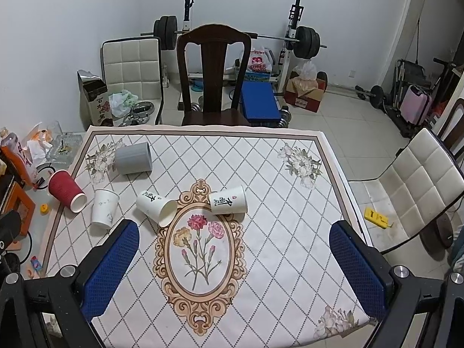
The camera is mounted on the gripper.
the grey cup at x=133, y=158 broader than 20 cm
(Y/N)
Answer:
N
